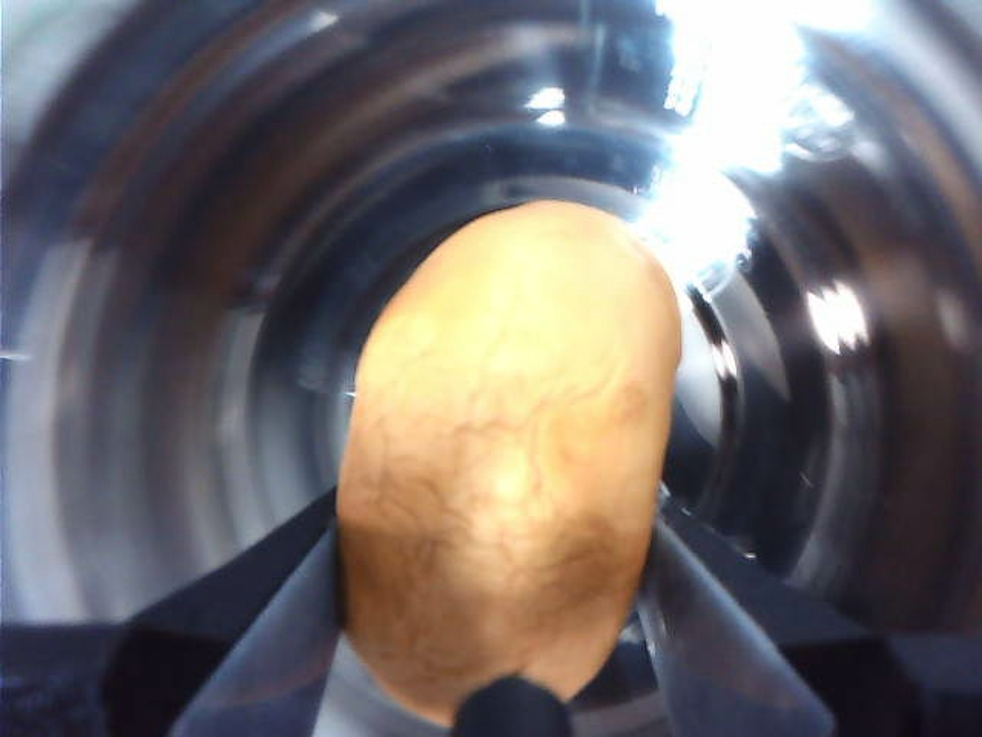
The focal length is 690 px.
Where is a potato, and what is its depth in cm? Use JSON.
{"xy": [507, 459], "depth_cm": 9.8}
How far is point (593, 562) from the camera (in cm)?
10.0
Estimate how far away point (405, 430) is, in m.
0.10
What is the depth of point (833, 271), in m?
0.19
